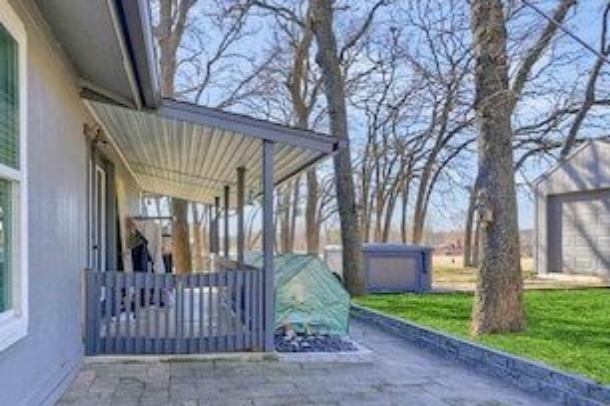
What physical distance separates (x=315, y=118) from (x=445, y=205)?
834 cm

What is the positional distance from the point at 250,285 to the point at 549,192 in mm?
12721

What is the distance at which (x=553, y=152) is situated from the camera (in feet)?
59.2

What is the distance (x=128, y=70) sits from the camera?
4.23 metres

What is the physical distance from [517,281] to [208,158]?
4.35 metres

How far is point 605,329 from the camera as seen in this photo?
6797 millimetres

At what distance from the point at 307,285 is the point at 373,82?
14856 mm

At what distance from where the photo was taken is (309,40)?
46.7ft

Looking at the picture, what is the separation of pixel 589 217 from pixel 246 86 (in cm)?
1033

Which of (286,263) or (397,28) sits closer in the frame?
(286,263)

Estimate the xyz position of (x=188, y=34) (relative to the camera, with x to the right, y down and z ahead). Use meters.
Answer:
(-3.23, -4.52, 15.27)

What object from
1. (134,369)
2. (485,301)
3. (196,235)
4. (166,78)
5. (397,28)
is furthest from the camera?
(196,235)

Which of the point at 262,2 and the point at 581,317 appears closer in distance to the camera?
the point at 581,317

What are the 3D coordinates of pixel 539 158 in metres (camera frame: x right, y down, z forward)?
(7.43, -1.37, 18.94)

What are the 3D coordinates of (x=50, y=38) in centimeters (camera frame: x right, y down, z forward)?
(-186, -119, 399)

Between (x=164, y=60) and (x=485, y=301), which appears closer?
(x=485, y=301)

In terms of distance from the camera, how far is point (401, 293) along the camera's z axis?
1148 centimetres

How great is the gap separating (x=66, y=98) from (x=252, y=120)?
5.52 ft

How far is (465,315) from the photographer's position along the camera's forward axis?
8.12 metres

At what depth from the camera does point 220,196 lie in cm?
1268

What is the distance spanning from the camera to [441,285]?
13682mm

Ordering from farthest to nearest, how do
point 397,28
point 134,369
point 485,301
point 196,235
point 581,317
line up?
1. point 196,235
2. point 397,28
3. point 581,317
4. point 485,301
5. point 134,369

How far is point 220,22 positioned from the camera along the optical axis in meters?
15.3
